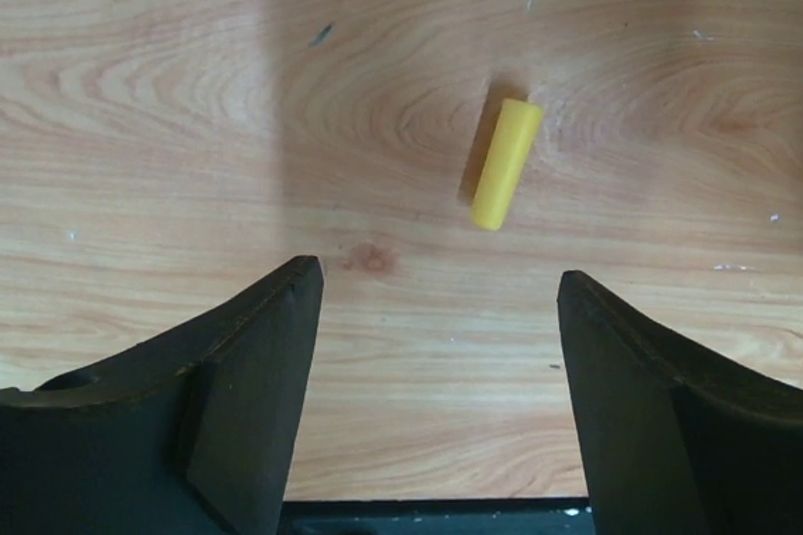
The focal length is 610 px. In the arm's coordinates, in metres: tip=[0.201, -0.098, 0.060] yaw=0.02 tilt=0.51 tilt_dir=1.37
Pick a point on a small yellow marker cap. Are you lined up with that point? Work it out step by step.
Small yellow marker cap: pixel (519, 120)
Going straight down, the gripper lands at: (420, 201)
Offset right in the picture ≈ 0.028 m
Offset up in the picture ≈ 0.029 m
Picture right, in the arm's axes = (cos(yaw), sin(yaw)) = (cos(0.02), sin(0.02)) = (1.000, 0.020)
Picture up, in the arm's axes = (-sin(yaw), cos(yaw)) = (-0.020, 1.000)
Move = offset right × picture right + offset up × picture up = 0.028 × (1.000, 0.020) + 0.029 × (-0.020, 1.000) = (0.027, 0.030) m
Target = tip + move = (0.201, -0.098) + (0.027, 0.030) = (0.228, -0.068) m
Distance to move = √(0.027² + 0.030²) = 0.040 m
Lined up (within 0.02 m)? 0.040 ≥ 0.02, so no
